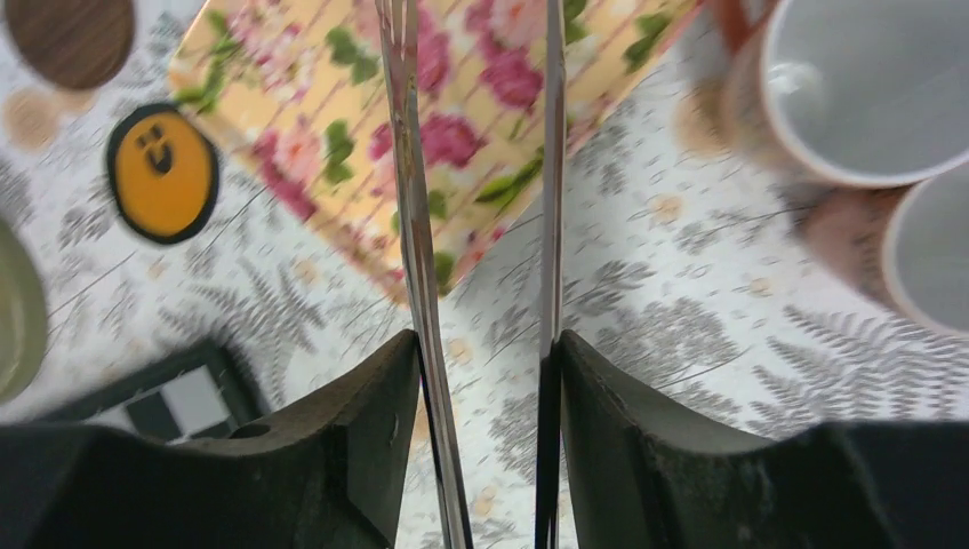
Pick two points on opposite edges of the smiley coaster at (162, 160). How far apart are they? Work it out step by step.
Actual span ≈ 8.3 cm
Edges: (115, 129), (206, 222)
Span in pixels = √((206 - 115)² + (222 - 129)²) = 130 px
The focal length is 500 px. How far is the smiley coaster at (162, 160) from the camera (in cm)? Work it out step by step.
Distance from the camera = focal length · actual span / span in pixels = 500 · 8.3 / 130 = 31.9 cm
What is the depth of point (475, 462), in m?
0.310
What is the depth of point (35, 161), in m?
0.326
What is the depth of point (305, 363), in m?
0.318
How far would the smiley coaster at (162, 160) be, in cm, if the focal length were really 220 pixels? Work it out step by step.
Distance from the camera = focal length · actual span / span in pixels = 220 · 8.3 / 130 = 14.0 cm
